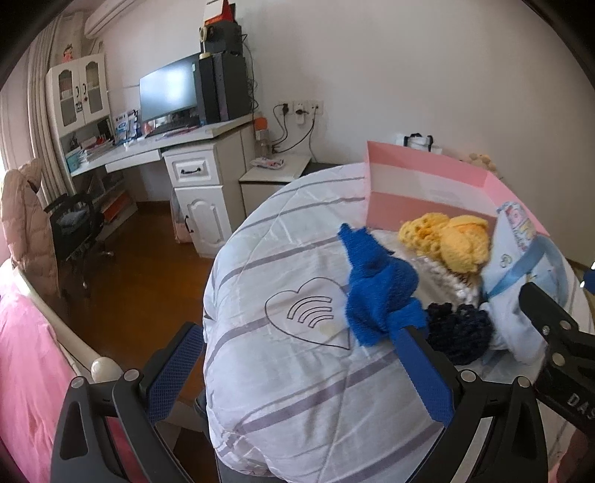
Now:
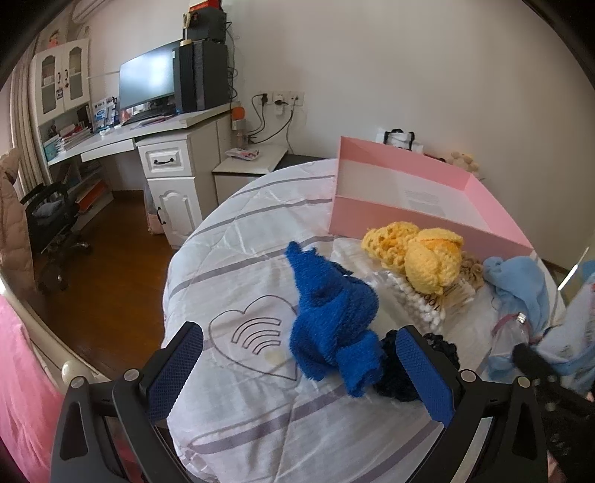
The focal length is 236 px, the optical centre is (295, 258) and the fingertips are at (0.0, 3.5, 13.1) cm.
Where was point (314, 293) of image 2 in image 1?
[367, 265]
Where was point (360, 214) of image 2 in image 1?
[395, 208]
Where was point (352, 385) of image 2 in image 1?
[401, 350]
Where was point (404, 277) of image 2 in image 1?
[440, 261]
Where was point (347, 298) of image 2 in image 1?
[394, 269]
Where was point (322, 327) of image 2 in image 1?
[375, 293]
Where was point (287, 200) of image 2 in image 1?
[324, 198]
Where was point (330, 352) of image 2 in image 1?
[382, 317]
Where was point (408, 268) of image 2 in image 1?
[445, 251]
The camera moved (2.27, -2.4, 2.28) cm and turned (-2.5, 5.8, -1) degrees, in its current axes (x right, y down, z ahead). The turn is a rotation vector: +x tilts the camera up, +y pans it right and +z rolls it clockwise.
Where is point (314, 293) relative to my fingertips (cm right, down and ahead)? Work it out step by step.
Match in image 1: (367, 265)
Lens distortion: small
Corrected for the turn = (367, 265) rotated by (2.5, -5.8, 1) degrees = (342, 256)
Shift in y = 256 - 293 = -37 px
Pixels from centre = 256 - 258 = -2 px
Depth = (focal length × move down - pixels from centre × move ahead) / shift = (236 × (-2.4) - (-2) × 2.28) / (-37) = (-566.4 - (-4.56)) / (-37) = -561.84 / (-37) = 15.2 cm
Right of the camera = (x - centre x) × depth / focal length = (314 - 295) × 15.2 / 236 = 1.2 cm
Down from the camera = (y - centre y) × depth / focal length = (293 - 258) × 15.2 / 236 = 2.3 cm
From the fingertips = (right, down, depth) - fingertips = (1.2, 2.3, 15.2) - (0.0, 3.5, 13.1) = (1.2, -1.2, 2.1) cm
Would closing now pinch that exact spot? no
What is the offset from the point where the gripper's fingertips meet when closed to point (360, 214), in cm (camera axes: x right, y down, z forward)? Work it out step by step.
Match in image 1: (395, 208)
Lens distortion: too large to triangulate
Depth ≈ 25.9 cm
Right of the camera ≈ 7.5 cm
Down from the camera ≈ -5.0 cm
From the fingertips = (right, down, depth) - fingertips = (7.5, -5.0, 25.9) - (0.0, 3.5, 13.1) = (7.5, -8.5, 12.8) cm
Would closing now pinch that exact spot? no
